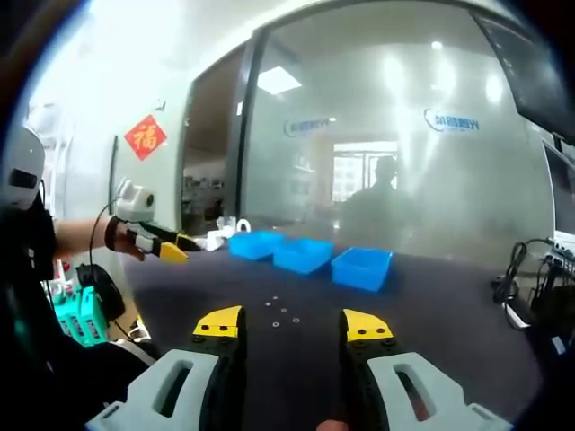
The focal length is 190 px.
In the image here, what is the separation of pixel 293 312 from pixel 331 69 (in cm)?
98.3

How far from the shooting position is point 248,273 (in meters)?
0.440

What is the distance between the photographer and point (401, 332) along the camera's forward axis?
0.216 m

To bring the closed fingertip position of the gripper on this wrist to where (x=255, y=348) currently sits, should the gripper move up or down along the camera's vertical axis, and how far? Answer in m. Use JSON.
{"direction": "down", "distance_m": 0.103}

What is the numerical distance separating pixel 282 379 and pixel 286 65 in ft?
4.089

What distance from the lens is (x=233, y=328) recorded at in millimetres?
79

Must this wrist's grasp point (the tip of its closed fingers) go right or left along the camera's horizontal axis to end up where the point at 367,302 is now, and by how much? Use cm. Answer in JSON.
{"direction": "right", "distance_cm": 12.2}

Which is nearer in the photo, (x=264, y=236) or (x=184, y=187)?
(x=264, y=236)

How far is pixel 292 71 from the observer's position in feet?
2.618

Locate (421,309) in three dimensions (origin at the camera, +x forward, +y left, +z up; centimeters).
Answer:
(26.8, -22.9, -16.0)

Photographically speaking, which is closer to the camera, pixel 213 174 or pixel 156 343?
pixel 156 343

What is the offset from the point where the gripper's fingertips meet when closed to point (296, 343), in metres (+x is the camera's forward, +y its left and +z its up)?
(0.085, 0.012, -0.103)

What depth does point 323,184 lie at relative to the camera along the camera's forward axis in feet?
2.578

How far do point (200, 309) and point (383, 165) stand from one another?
0.712 m

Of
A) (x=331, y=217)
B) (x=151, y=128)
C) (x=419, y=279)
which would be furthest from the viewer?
(x=151, y=128)

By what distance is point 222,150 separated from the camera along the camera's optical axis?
1236mm

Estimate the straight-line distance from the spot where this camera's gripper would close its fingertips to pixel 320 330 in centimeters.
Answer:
15.3

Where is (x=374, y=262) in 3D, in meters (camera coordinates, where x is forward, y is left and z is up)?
(0.483, -0.211, -0.111)

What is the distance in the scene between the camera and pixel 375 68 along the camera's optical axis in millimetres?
580

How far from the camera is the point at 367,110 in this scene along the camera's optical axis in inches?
25.31

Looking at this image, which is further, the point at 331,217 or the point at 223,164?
the point at 223,164

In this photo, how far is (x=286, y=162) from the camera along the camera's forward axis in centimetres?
87.9

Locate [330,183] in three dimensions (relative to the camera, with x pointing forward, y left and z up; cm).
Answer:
(77.0, -13.8, 15.9)

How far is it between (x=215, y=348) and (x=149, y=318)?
26.1 cm

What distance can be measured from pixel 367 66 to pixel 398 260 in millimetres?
825

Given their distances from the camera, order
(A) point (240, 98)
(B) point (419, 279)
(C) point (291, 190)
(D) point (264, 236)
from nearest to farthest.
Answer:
(B) point (419, 279), (D) point (264, 236), (C) point (291, 190), (A) point (240, 98)

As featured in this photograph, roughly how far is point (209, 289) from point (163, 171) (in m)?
1.621
